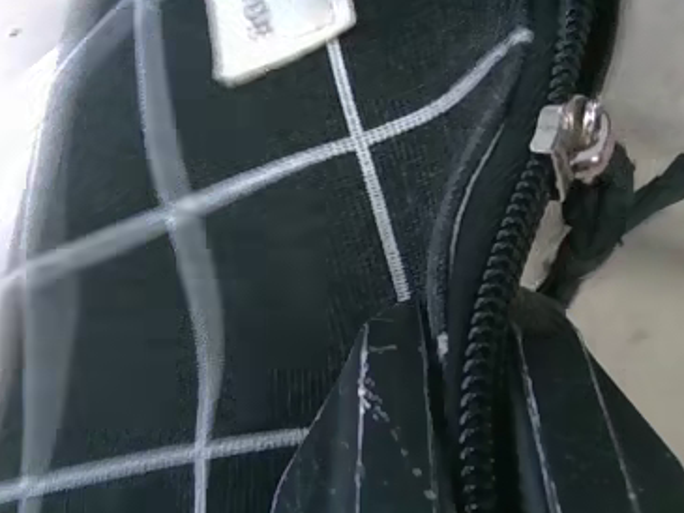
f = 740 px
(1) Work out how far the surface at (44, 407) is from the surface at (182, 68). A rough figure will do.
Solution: A straight line from the surface at (44, 407) to the surface at (182, 68) would be 7cm long.
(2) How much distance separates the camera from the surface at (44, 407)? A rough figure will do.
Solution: In camera coordinates, the surface at (44, 407) has a depth of 14cm.
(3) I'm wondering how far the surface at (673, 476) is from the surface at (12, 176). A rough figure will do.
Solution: The real-world distance between the surface at (12, 176) and the surface at (673, 476) is approximately 20cm.
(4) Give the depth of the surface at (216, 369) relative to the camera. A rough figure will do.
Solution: The surface at (216, 369) is at a depth of 11cm.
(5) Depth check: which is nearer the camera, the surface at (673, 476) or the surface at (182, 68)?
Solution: Weighing the surface at (673, 476) against the surface at (182, 68) for camera distance, the nearer is the surface at (673, 476).
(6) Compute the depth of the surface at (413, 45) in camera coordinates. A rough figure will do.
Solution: The distance from the camera to the surface at (413, 45) is 11cm.
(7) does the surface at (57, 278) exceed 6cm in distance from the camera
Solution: yes
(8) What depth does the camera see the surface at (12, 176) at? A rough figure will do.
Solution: Measured from the camera, the surface at (12, 176) is 21cm away.
